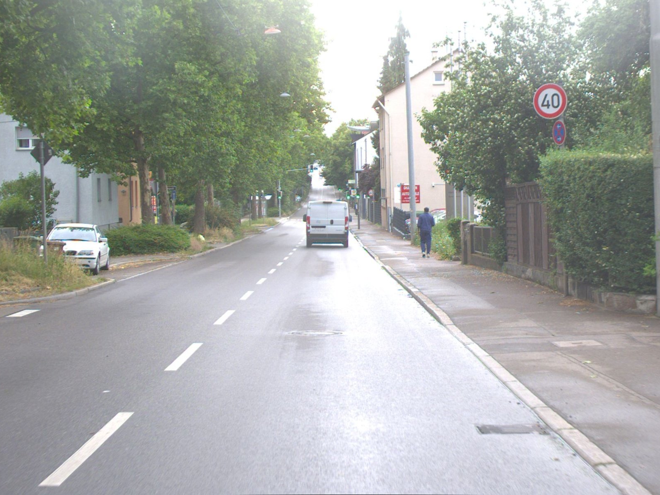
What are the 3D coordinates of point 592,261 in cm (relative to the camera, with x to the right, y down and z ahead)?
(416, 23, 2234)

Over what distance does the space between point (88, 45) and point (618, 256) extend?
45.8ft

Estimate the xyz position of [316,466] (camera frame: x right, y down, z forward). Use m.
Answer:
(-0.09, 1.36, 8.86)

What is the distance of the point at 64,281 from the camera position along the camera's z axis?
27.9 meters

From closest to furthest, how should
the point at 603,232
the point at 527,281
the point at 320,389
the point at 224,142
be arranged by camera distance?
the point at 320,389 < the point at 603,232 < the point at 527,281 < the point at 224,142

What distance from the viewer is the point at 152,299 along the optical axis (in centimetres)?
2598

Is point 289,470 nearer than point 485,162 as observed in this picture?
Yes

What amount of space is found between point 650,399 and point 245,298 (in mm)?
14858

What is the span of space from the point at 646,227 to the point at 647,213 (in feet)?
0.64

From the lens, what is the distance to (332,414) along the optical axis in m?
11.3

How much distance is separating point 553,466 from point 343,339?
29.6 feet

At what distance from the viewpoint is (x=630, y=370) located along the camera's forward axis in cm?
1371

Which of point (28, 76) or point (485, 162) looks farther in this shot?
point (485, 162)

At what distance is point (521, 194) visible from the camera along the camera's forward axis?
32.5 metres

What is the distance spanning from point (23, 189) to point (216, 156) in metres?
10.7

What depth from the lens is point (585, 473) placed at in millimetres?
8661

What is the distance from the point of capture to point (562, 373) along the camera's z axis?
13723mm

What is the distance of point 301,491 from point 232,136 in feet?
179

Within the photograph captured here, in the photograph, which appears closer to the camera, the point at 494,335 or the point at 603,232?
the point at 494,335

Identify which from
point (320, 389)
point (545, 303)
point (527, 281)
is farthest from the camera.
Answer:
point (527, 281)

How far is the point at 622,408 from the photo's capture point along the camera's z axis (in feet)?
36.7

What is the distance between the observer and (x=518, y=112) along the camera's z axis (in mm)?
32289

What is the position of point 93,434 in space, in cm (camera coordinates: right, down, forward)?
(-171, 134, 1027)
